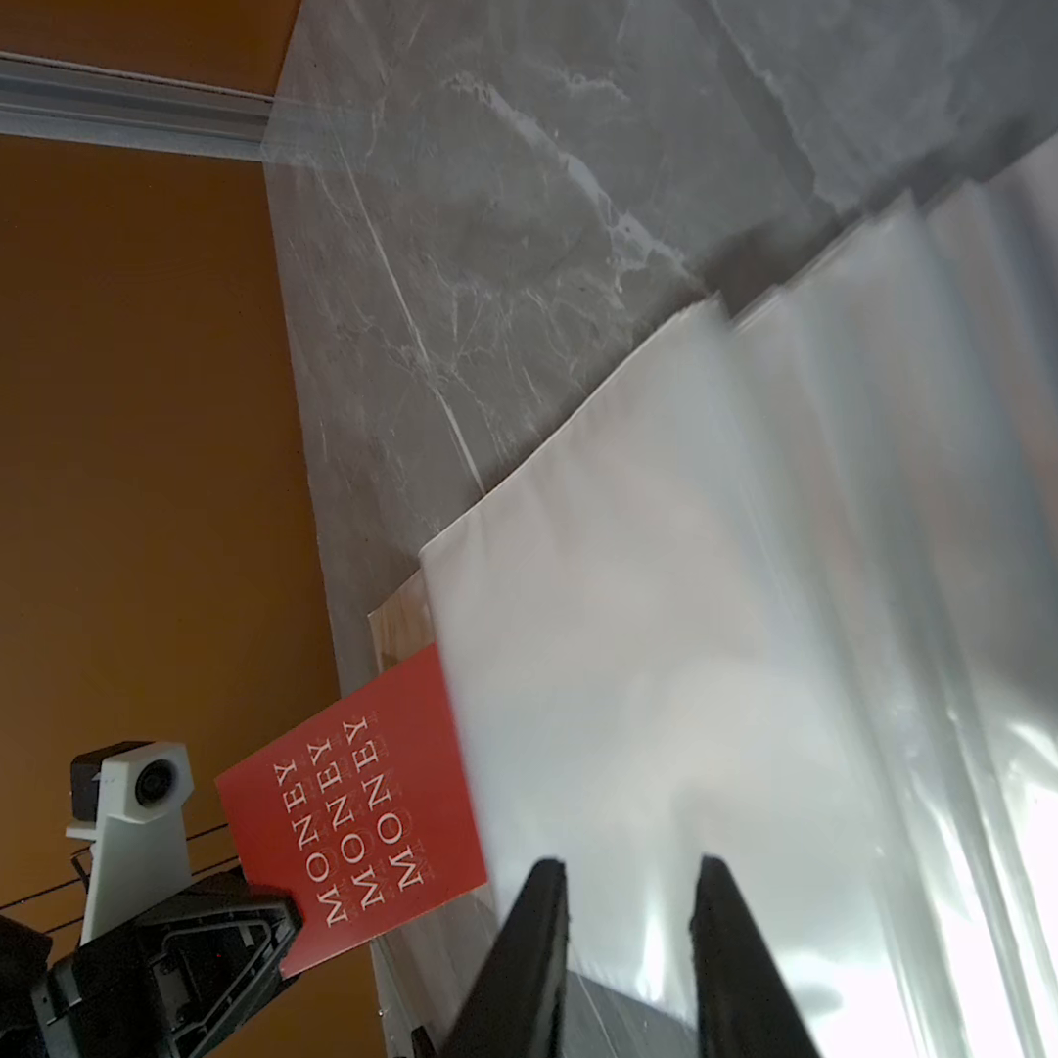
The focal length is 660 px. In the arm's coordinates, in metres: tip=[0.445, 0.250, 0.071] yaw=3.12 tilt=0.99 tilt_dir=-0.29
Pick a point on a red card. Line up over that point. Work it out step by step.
Red card: at (348, 804)
Where the gripper would land: (848, 777)
Gap right in the image ≈ -0.212 m
Gap up in the image ≈ -0.111 m
Image right, in the arm's axes = (cos(yaw), sin(yaw)) = (cos(3.12), sin(3.12)) = (-1.000, 0.022)
Image up, in the arm's axes = (-sin(yaw), cos(yaw)) = (-0.022, -1.000)
Move = gap right × image right + gap up × image up = -0.212 × (-1.000, 0.022) + (-0.111) × (-0.022, -1.000) = (0.214, 0.106) m
Goal = tip + move = (0.445, 0.250) + (0.214, 0.106) = (0.659, 0.356) m
Length of the move = √(0.214² + 0.106²) = 0.239 m
Lined up before moving (within 0.02 m)? 0.239 ≥ 0.02, so no
